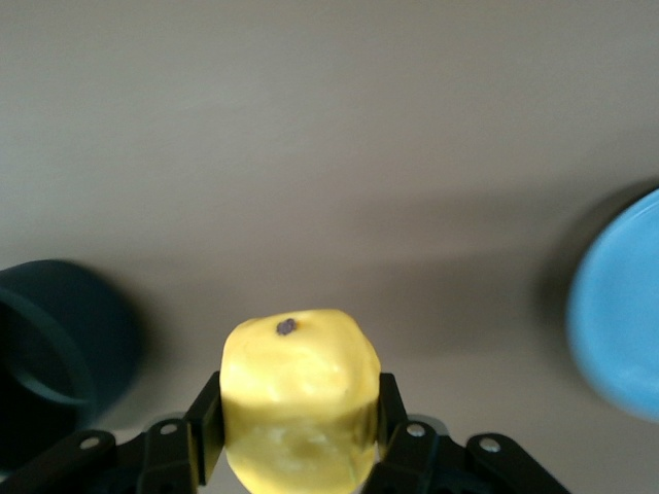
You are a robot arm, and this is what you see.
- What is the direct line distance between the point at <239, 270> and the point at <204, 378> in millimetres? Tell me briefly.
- ~116 millimetres
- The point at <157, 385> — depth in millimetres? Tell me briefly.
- Estimated at 385 millimetres.
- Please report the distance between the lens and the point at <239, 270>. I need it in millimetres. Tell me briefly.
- That's 346 millimetres.
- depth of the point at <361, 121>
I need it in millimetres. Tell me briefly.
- 304 millimetres or so.
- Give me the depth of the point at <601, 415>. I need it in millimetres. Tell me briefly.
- The point at <601, 415> sits about 337 millimetres away.
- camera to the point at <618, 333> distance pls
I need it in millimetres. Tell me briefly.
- The depth is 311 millimetres.
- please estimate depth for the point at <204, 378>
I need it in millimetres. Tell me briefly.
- 376 millimetres, roughly.
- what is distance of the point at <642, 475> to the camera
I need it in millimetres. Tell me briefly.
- Roughly 346 millimetres.
